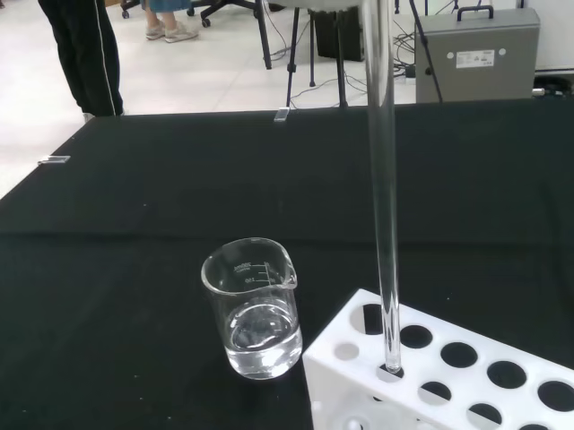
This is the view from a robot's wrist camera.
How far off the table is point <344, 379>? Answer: around 8.3 centimetres
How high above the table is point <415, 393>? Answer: around 8.9 centimetres
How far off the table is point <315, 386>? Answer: around 6.2 centimetres
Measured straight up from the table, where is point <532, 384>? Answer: around 8.9 centimetres
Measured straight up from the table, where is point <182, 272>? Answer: around 0.0 centimetres
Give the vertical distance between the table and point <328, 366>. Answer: around 8.8 centimetres
